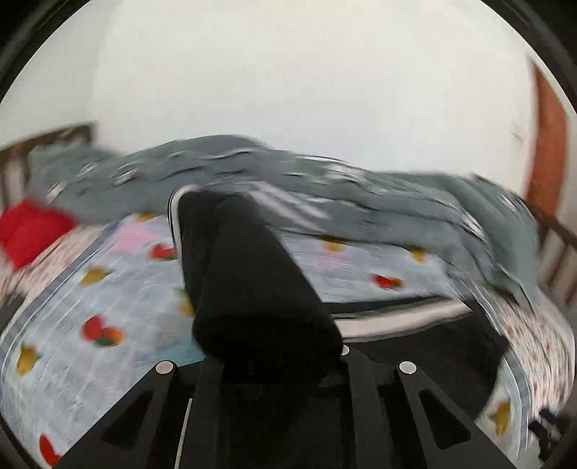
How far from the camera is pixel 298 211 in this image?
1.577 ft

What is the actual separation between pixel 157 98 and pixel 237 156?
555mm

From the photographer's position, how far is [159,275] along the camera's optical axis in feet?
1.18

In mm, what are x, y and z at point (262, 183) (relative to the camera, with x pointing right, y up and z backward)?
(-51, 151, -491)

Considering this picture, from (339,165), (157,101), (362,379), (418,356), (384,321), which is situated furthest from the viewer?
(157,101)

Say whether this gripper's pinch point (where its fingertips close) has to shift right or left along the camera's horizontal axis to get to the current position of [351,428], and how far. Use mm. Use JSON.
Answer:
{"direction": "right", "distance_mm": 18}

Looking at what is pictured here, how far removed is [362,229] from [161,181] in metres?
0.54

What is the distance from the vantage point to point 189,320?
28.7 centimetres

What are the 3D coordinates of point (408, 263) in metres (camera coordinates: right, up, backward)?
(0.309, -0.035, -0.497)

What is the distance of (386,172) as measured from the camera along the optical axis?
73.1 cm

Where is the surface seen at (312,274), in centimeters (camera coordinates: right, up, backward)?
(5.4, -4.8, -43.7)

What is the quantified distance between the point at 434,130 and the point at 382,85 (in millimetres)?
272

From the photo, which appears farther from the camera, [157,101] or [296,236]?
[157,101]

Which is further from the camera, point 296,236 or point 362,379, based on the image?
point 296,236

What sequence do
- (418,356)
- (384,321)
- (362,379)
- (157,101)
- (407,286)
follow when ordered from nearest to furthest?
(362,379) → (418,356) → (384,321) → (407,286) → (157,101)

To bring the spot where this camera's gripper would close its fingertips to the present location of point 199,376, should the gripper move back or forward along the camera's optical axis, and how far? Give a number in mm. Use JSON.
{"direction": "back", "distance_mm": 69}

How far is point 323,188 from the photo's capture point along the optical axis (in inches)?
19.52

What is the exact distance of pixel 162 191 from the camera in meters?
0.53

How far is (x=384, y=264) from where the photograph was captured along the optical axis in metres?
0.49

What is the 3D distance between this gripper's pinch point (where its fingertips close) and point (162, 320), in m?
0.24

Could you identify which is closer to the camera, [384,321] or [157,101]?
[384,321]

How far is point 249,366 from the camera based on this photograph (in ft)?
0.23

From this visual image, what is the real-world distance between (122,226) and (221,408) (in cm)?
58.6

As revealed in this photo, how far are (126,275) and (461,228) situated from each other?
0.84m

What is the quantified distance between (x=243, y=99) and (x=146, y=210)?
0.50 m

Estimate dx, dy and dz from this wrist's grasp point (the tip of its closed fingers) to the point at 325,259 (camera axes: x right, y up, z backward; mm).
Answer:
(87, 14, -348)

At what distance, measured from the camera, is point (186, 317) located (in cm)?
29.2
